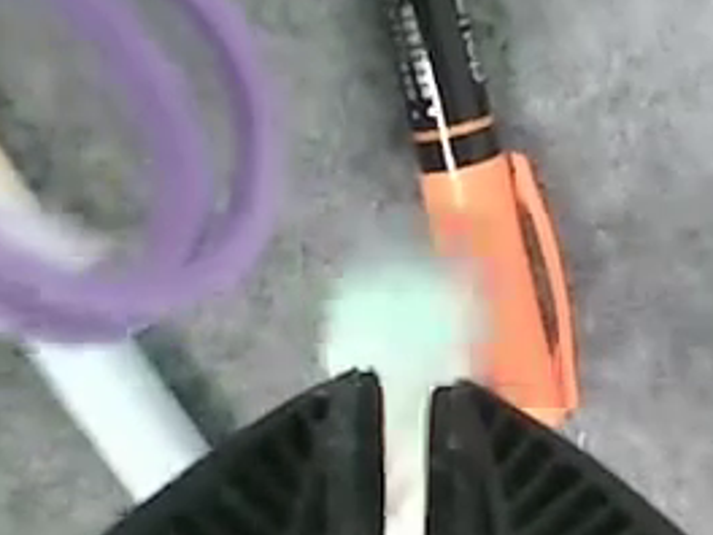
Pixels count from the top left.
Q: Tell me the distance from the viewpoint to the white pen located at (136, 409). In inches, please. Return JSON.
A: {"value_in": 6.9}
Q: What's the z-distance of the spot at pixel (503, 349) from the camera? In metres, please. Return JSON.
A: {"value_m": 0.167}
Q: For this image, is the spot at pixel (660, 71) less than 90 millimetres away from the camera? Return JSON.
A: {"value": false}
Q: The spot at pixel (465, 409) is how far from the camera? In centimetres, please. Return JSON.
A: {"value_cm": 13.2}
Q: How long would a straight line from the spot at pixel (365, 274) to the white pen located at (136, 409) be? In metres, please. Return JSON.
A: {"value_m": 0.036}
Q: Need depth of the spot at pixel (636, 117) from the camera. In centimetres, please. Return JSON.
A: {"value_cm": 16.6}
